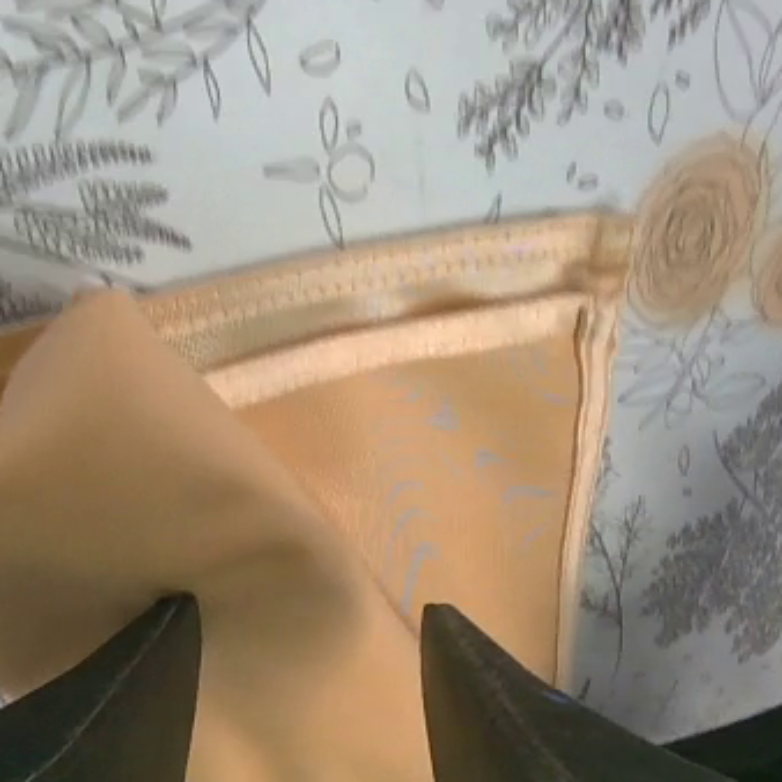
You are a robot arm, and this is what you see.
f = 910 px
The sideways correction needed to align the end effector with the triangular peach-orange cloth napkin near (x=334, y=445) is 0.5 cm right.
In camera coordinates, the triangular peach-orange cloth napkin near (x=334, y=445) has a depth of 16.5 cm.
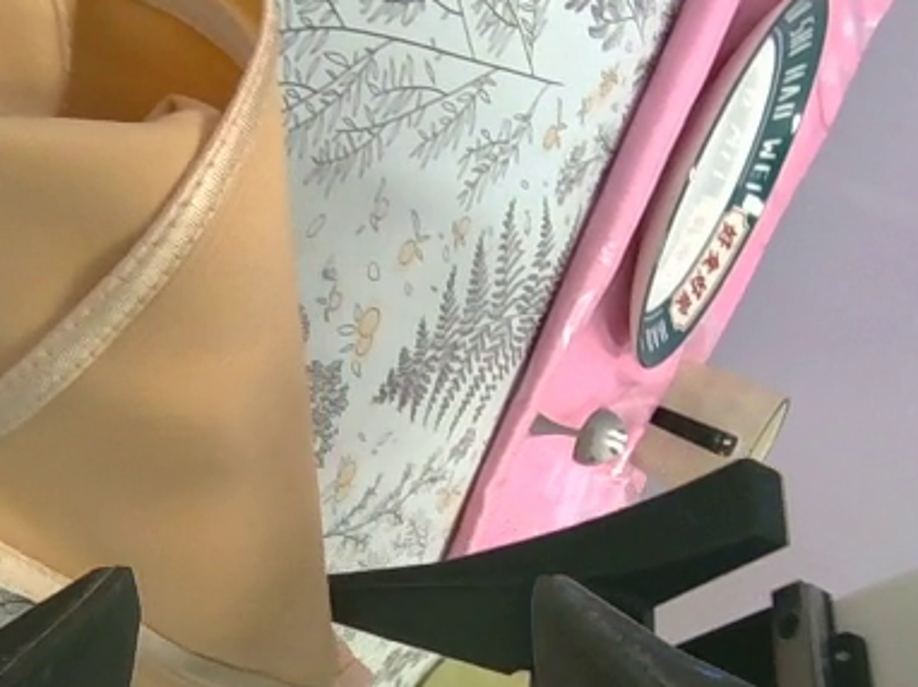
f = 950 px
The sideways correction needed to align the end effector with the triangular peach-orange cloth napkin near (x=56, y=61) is 4.1 cm left.
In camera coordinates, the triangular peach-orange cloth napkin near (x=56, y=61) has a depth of 13.8 cm.
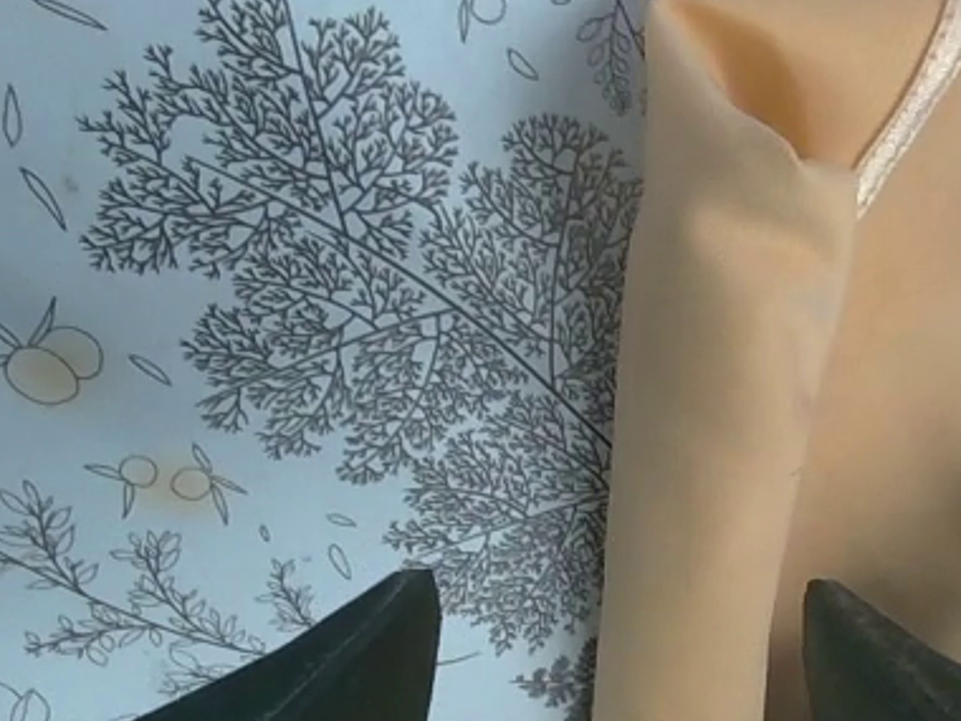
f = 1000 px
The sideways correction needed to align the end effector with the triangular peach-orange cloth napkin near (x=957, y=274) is 7.4 cm right.
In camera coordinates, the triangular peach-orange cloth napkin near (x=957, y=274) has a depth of 21.9 cm.
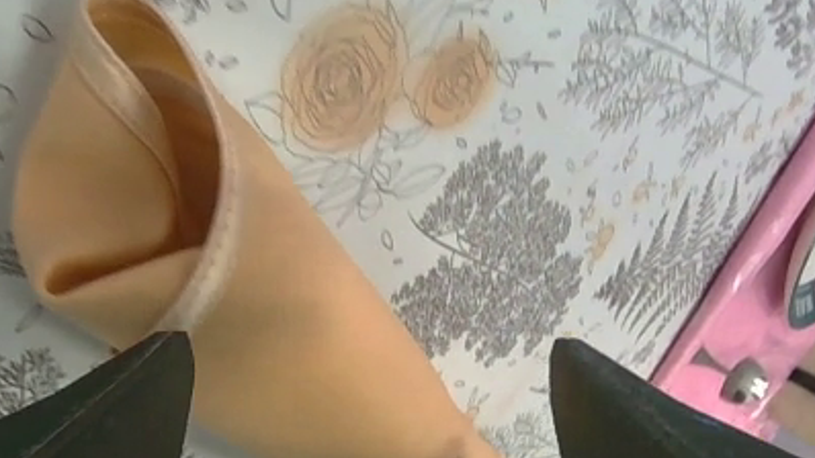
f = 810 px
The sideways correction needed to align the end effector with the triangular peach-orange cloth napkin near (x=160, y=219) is 4.1 cm left.
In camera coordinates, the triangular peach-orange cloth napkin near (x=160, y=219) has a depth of 15.8 cm.
